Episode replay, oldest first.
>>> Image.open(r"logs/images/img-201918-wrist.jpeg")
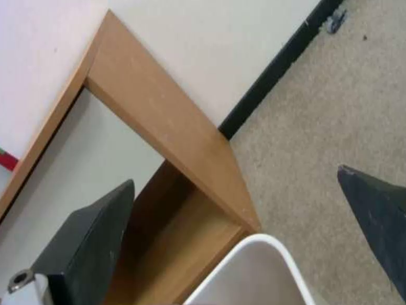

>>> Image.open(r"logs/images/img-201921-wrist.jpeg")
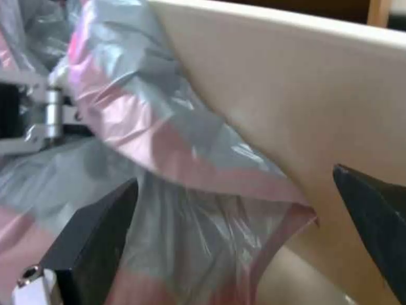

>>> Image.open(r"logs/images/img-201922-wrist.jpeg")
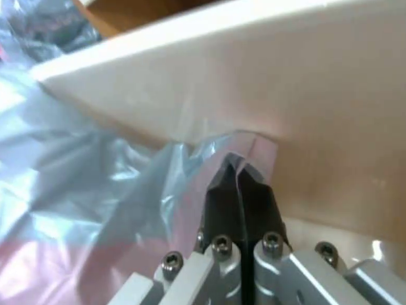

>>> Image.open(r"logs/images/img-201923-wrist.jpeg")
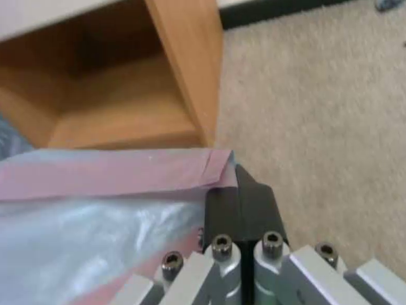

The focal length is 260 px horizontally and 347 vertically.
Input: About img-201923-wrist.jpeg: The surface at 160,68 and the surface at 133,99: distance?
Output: 8.6cm
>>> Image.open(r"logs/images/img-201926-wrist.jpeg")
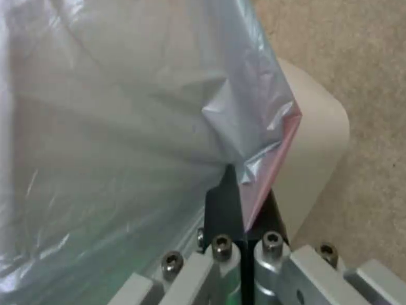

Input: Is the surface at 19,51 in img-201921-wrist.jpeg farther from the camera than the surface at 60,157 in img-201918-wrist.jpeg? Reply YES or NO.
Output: YES
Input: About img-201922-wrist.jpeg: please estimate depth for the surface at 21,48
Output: 66.9cm
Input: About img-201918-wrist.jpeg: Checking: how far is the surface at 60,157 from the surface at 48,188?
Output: 4.9cm
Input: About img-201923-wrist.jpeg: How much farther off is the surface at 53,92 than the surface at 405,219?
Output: 25.4cm
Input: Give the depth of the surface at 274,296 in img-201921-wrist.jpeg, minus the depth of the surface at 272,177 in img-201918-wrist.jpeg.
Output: -25.6cm
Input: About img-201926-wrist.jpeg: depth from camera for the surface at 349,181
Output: 37.3cm
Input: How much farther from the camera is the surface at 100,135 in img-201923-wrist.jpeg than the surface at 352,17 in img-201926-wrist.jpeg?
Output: 13.3cm
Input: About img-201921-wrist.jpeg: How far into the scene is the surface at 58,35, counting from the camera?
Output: 75.1cm
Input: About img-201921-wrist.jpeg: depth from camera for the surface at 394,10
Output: 64.3cm
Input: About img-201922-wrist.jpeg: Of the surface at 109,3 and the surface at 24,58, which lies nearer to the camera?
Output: the surface at 109,3
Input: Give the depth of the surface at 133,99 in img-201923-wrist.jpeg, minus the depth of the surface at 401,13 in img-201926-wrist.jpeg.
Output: 21.9cm
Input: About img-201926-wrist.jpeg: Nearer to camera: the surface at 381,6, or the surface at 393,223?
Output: the surface at 393,223
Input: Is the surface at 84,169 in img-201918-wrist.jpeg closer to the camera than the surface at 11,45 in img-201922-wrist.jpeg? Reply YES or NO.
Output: YES
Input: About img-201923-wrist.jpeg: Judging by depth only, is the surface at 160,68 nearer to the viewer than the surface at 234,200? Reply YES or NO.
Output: NO
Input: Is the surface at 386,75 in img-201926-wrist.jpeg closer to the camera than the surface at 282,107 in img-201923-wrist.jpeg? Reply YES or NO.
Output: YES
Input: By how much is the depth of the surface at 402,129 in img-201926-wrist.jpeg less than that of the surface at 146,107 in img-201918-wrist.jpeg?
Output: 13.3cm
